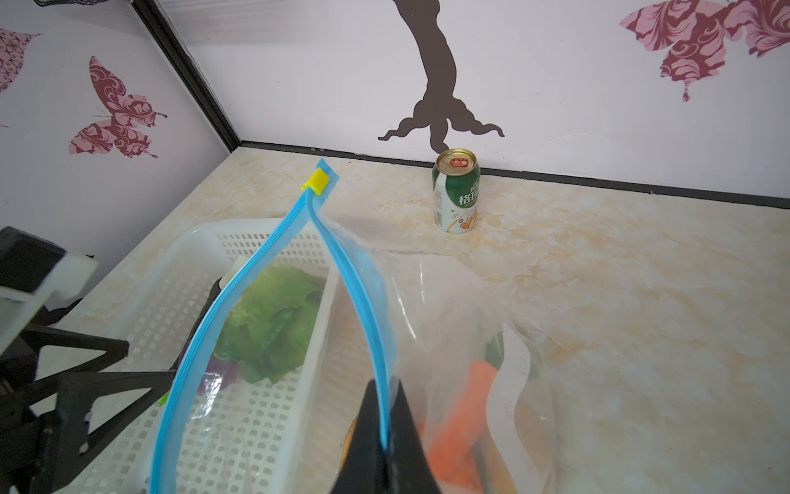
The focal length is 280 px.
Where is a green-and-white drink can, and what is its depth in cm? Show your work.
Pixel: (456, 168)
Edge pixels: (456, 149), (456, 233)
Apparent size = 233 − 149 = 84 px
Real size ≈ 11.7 cm
Depth = focal length × real size / apparent size = 280 × 11.7 / 84 = 39.0 cm
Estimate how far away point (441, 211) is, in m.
0.416
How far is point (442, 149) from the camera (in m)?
0.565
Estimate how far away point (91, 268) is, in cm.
21.1
